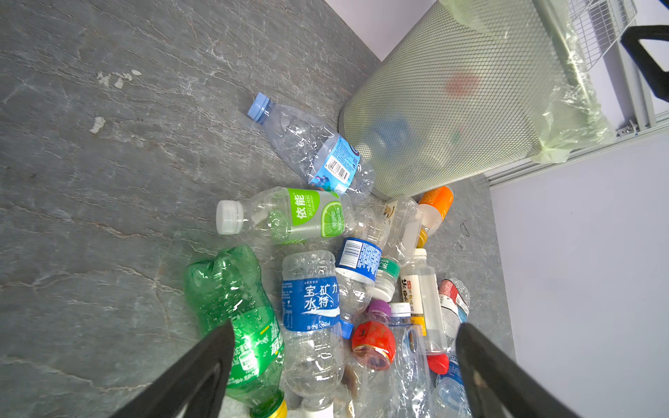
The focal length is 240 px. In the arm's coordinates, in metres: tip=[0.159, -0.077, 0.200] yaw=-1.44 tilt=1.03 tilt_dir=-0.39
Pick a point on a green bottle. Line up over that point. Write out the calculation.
Green bottle: at (224, 291)
Spot straight below the gripper: (210, 321)
Error right in the picture ≈ -0.008 m, after correcting for the viewing angle (in raw pixels, the point is right of the landing spot)
Error up in the picture ≈ 0.023 m
Picture right, in the arm's axes = (cos(yaw), sin(yaw)) = (cos(-1.44), sin(-1.44)) = (0.130, -0.991)
Picture up, in the arm's axes = (-sin(yaw), cos(yaw)) = (0.991, 0.130)
Move = error right × picture right + error up × picture up = -0.008 × (0.130, -0.991) + 0.023 × (0.991, 0.130) = (0.022, 0.011) m
New position = tip + move = (0.159, -0.077) + (0.022, 0.011) = (0.181, -0.066) m
Length of the move = √(0.022² + 0.011²) = 0.025 m
Lined up before the move (within 0.02 m)? 0.025 ≥ 0.02, so no
